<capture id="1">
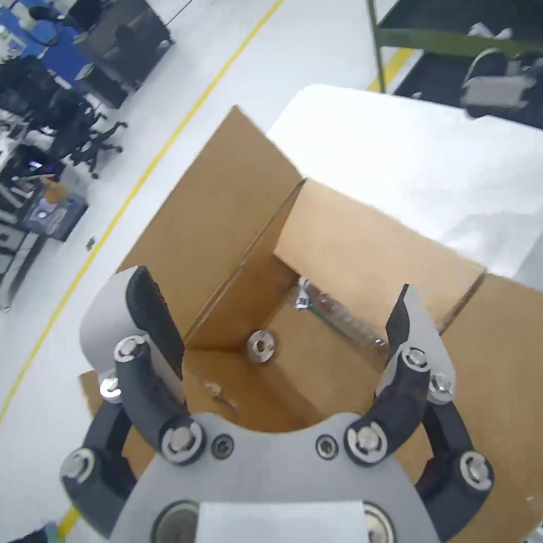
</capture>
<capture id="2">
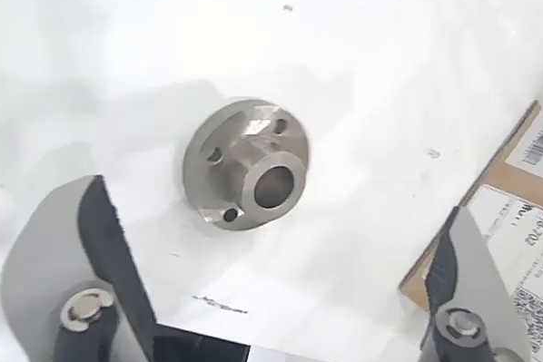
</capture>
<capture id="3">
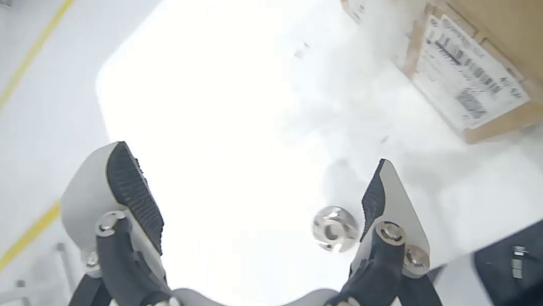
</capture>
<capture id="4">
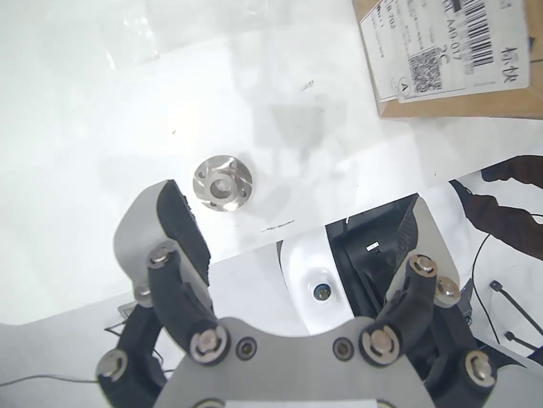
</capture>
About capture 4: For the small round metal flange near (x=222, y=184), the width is 5.7 centimeters.
